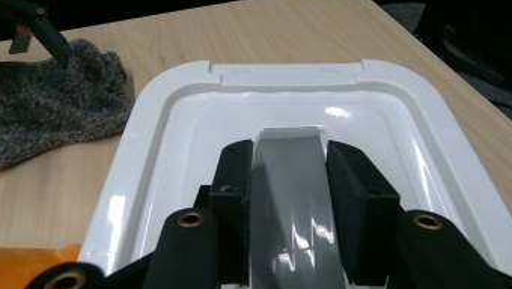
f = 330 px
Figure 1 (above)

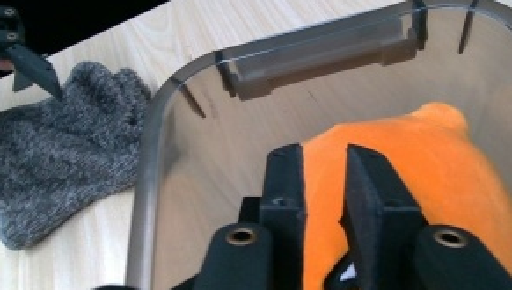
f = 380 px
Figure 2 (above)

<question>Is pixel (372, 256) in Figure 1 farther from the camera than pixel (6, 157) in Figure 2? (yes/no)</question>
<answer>no</answer>
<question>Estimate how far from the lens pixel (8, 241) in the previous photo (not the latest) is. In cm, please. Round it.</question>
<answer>approximately 27 cm</answer>
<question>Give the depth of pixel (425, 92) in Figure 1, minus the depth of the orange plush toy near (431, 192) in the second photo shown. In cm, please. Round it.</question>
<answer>5 cm</answer>
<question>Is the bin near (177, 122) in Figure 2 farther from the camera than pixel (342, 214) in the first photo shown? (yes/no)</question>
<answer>yes</answer>
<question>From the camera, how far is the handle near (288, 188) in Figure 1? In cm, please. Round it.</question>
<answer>approximately 9 cm</answer>
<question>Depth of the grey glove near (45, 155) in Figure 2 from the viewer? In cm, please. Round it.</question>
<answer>approximately 30 cm</answer>
